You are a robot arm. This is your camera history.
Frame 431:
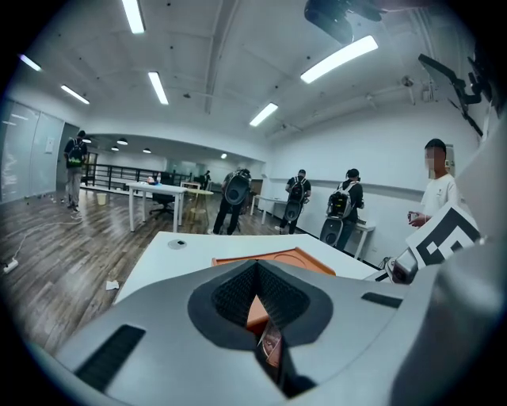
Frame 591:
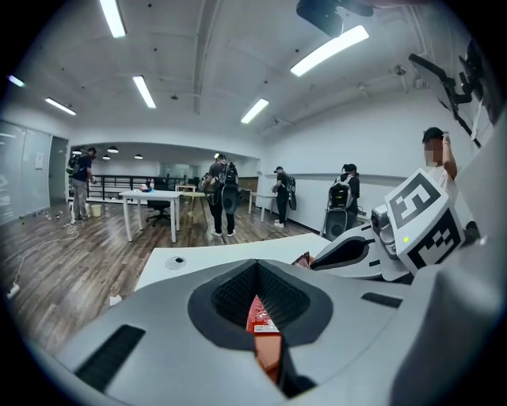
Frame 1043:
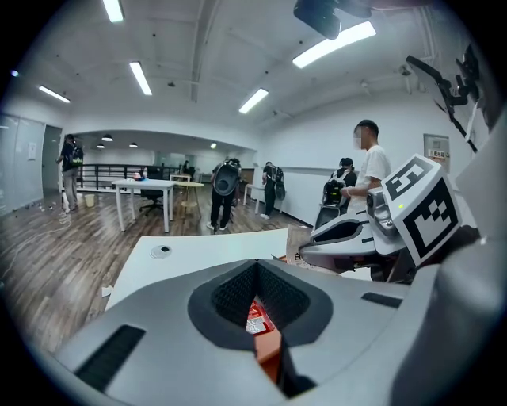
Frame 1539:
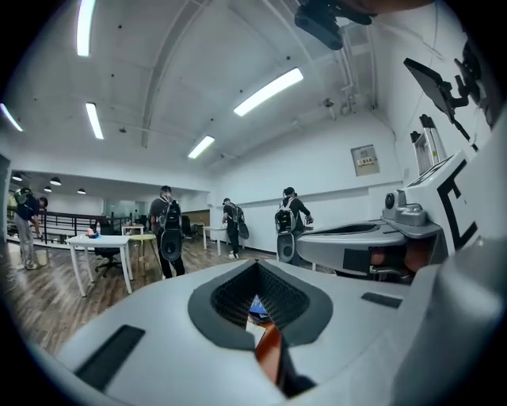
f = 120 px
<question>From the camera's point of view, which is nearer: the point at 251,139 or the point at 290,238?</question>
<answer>the point at 290,238</answer>
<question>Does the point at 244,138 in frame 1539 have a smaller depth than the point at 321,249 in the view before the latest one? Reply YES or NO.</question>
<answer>NO</answer>
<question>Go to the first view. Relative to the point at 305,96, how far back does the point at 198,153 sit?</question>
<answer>2.48 metres</answer>
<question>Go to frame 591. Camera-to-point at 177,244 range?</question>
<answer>1.56 metres</answer>
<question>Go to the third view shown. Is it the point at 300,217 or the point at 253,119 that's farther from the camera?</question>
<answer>the point at 253,119</answer>
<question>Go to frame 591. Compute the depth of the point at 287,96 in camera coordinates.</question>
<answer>2.37 metres</answer>
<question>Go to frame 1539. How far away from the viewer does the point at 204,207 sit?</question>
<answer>5.08 metres</answer>
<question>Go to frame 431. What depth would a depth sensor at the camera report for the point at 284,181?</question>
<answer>3.98 metres</answer>
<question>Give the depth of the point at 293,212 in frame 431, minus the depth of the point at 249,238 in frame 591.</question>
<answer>0.50 metres</answer>
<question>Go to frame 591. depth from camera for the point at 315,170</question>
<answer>2.75 metres</answer>
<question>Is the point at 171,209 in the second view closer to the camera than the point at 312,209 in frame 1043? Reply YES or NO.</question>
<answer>YES</answer>
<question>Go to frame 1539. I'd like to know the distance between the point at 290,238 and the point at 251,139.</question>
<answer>2.88 metres</answer>
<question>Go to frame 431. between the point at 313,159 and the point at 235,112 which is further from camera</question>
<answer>the point at 235,112</answer>
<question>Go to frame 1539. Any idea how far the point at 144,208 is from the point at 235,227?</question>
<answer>3.97 metres</answer>
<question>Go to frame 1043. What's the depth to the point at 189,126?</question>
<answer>3.30 metres</answer>
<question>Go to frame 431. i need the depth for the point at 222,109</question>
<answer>3.35 metres</answer>
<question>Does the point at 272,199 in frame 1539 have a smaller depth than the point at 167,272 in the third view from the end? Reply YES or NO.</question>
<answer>NO</answer>
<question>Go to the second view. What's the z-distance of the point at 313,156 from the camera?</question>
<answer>2.80 metres</answer>
